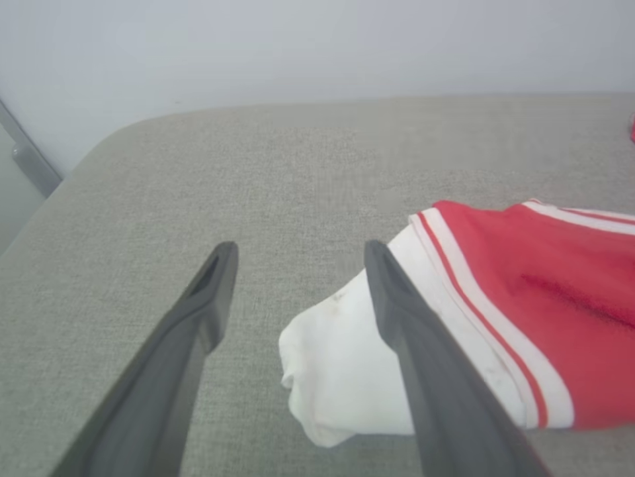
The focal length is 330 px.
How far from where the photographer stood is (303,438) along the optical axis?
6.01 inches

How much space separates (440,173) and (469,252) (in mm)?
99

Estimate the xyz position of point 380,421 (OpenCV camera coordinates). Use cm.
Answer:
(2.6, 7.8, 14.1)

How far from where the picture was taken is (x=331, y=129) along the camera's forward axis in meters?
0.318

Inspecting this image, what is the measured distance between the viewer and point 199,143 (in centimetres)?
32.7

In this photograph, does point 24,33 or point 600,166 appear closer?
point 600,166

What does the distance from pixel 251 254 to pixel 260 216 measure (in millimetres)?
35

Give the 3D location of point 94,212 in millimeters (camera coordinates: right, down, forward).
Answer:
(-192, -22, 272)

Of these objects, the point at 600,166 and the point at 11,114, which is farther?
the point at 11,114

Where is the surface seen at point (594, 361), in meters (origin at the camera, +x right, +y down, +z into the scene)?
(0.120, 0.053, 0.139)

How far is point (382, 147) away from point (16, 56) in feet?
2.054

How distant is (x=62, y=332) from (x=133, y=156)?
0.197 metres

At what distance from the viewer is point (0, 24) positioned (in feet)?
1.488

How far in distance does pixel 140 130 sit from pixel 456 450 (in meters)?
0.424

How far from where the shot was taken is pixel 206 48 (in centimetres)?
47.8

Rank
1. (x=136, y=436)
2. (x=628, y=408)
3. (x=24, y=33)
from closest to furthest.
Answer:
(x=136, y=436), (x=628, y=408), (x=24, y=33)

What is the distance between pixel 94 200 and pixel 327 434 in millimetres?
275

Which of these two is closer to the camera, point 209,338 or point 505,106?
point 209,338

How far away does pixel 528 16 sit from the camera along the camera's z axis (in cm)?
42.9

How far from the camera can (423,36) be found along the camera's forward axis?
0.453 metres

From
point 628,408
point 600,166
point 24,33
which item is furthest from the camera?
point 24,33

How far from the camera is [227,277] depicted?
0.091 metres

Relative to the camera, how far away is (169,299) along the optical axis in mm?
205
